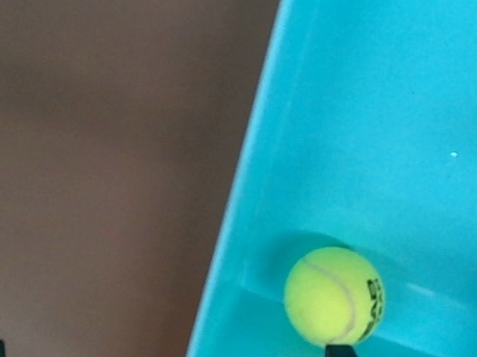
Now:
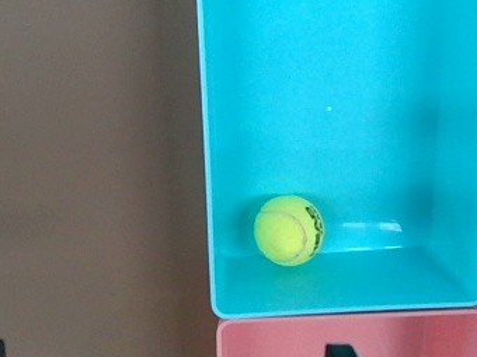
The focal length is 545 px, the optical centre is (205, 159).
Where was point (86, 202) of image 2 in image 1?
[91, 160]
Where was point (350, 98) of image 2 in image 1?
out of view
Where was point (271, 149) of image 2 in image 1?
[350, 179]
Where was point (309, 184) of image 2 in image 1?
[388, 243]
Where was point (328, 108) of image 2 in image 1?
[455, 153]
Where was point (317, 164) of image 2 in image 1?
[408, 222]
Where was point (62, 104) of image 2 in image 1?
[92, 27]
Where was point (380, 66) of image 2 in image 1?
out of view
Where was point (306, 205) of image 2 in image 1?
[370, 276]
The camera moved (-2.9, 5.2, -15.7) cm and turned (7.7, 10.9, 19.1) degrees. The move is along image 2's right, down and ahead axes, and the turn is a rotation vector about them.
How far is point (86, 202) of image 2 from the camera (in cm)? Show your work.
Match in image 1: (91, 160)
Lens distortion: small
Corrected for the turn = (91, 160) rotated by (-7.7, -10.9, -19.1) degrees = (-4, 293)
Disparity in y = 293 - 202 = 91 px
Pixels from centre = 293 - 159 = 134 px
Depth = (focal length * move down - pixels from centre * move ahead) / disparity = (545 * 5.2 - 134 * (-15.7)) / 91 = (2834 - (-2103.8)) / 91 = 4937.8 / 91 = 54.3 cm
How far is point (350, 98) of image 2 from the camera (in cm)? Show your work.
Match in image 1: out of view, so can't triangulate
Depth by eye: about 52.4 cm
